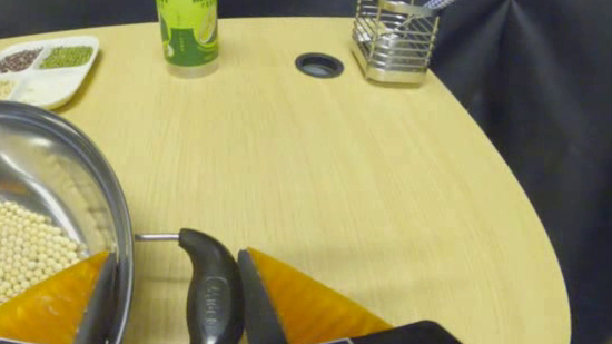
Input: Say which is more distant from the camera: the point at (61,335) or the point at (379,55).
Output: the point at (379,55)
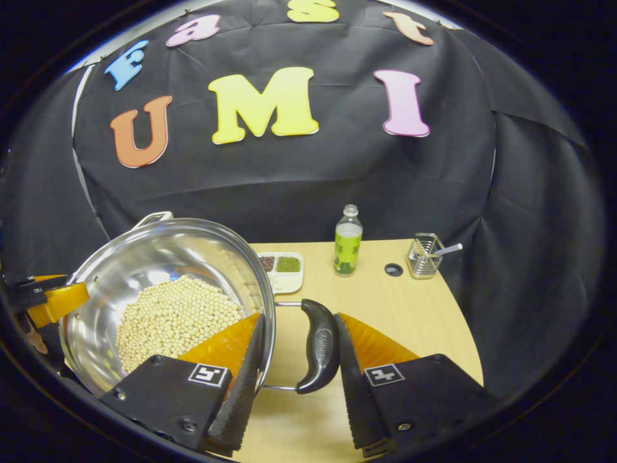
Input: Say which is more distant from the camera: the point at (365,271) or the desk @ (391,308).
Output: the point at (365,271)
